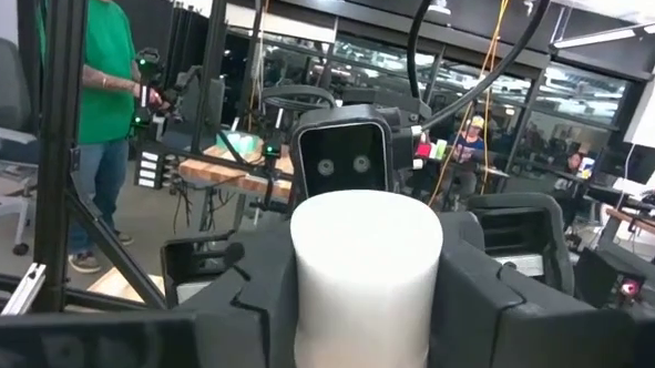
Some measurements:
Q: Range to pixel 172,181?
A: about 1.738 m
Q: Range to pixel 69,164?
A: about 0.524 m
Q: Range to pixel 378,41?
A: about 4.808 m
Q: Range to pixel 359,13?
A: about 4.692 m
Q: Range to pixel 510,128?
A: about 4.789 m
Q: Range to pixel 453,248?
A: about 0.083 m
